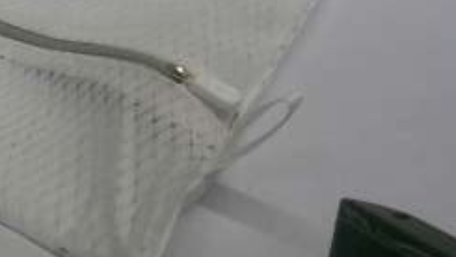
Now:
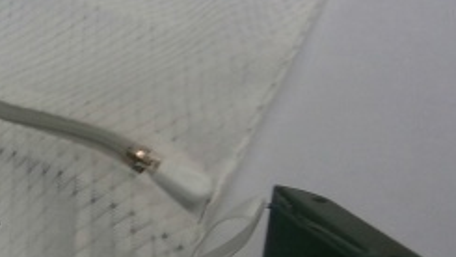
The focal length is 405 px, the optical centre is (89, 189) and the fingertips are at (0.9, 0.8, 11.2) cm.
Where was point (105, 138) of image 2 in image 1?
[147, 58]
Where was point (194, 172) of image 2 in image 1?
[225, 85]
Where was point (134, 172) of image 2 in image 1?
[174, 82]
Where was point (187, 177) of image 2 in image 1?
[219, 88]
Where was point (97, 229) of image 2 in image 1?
[141, 124]
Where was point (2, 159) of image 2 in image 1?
[53, 79]
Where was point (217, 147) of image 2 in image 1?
[244, 73]
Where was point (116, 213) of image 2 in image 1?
[157, 112]
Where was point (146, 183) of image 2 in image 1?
[183, 91]
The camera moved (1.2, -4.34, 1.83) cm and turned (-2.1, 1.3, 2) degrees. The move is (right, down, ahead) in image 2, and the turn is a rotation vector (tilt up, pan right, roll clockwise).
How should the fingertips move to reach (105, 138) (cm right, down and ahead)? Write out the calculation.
In image 1: (147, 58)
Lens distortion: small
With the camera's turn undone = (147, 58) rotated by (2.1, -1.3, -2) degrees = (133, 40)
Shift in y = 40 − 138 = -98 px
Pixels from centre = 40 − 189 = -149 px
Depth = (focal length × move down − pixels from centre × move ahead) / shift = (405 × (-4.34) − (-149) × 1.83) / (-98) = (-1757.7 − (-272.67)) / (-98) = -1485.03 / (-98) = 15.2 cm
Right of the camera = (x − centre x) × depth / focal length = (105 − 89) × 15.2 / 405 = 0.6 cm
Down from the camera = (y − centre y) × depth / focal length = (138 − 189) × 15.2 / 405 = -1.9 cm
Offset = (right, down, depth) − fingertips = (0.6, -1.9, 15.2) − (0.9, 0.8, 11.2) = (-0.3, -2.7, 4.0) cm
If I closed now, would that point be between the fingertips? no
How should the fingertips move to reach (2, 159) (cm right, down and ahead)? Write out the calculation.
In image 1: (53, 79)
Lens distortion: small
With the camera's turn undone = (53, 79) rotated by (2.1, -1.3, -2) degrees = (39, 64)
Shift in y = 64 − 159 = -95 px
Pixels from centre = 64 − 189 = -125 px
Depth = (focal length × move down − pixels from centre × move ahead) / shift = (405 × (-4.34) − (-125) × 1.83) / (-95) = (-1757.7 − (-228.75)) / (-95) = -1528.95 / (-95) = 16.1 cm
Right of the camera = (x − centre x) × depth / focal length = (2 − 89) × 16.1 / 405 = -3.5 cm
Down from the camera = (y − centre y) × depth / focal length = (159 − 189) × 16.1 / 405 = -1.2 cm
Offset = (right, down, depth) − fingertips = (-3.5, -1.2, 16.1) − (0.9, 0.8, 11.2) = (-4.4, -2.0, 4.9) cm
If I closed now, would that point be between the fingertips? no
